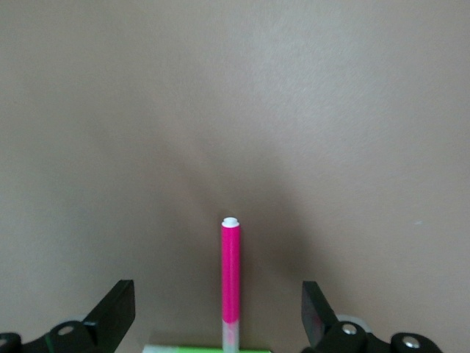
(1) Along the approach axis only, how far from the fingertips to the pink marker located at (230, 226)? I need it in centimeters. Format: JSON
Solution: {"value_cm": 8.7}
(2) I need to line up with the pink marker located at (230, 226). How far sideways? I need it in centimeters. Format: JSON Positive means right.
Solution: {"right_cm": 0.5}
